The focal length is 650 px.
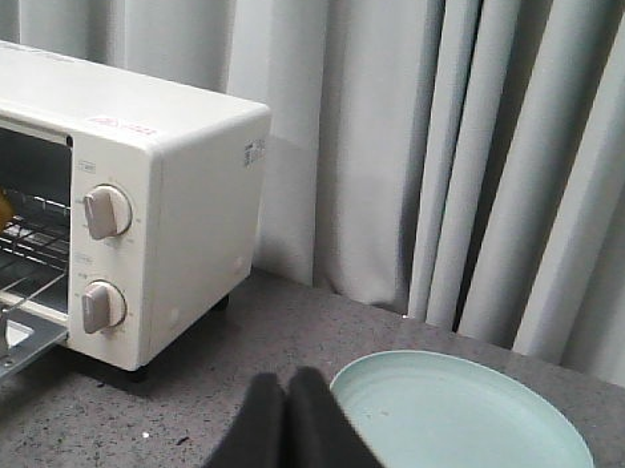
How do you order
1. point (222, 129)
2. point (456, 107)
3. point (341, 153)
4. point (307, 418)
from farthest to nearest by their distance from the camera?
point (341, 153), point (456, 107), point (222, 129), point (307, 418)

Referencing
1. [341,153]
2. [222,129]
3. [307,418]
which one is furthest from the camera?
[341,153]

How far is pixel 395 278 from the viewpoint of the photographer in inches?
28.50

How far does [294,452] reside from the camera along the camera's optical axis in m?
0.088

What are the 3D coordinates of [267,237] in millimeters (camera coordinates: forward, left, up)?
(745, 51, -4)

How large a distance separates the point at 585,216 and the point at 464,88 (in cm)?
16.8

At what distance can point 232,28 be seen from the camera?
2.302 ft

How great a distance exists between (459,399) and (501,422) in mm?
39

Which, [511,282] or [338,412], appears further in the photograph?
[511,282]

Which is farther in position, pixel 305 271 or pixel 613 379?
pixel 305 271

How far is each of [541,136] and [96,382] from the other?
1.491 ft

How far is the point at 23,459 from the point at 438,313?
1.427 ft

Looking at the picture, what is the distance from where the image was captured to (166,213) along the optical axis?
46.6cm

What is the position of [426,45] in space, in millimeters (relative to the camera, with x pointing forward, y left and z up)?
(638, -110, 182)

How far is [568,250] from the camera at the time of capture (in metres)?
0.643

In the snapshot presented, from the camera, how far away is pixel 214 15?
2.346 feet

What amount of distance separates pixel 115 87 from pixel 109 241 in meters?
0.172

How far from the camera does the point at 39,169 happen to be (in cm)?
65.7

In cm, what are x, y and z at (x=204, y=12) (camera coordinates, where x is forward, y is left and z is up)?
(71.5, 11.9, 24.2)

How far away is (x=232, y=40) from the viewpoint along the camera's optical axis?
0.701 metres

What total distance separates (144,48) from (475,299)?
0.455 meters

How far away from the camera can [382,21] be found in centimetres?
65.3

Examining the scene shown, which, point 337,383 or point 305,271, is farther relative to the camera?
point 305,271
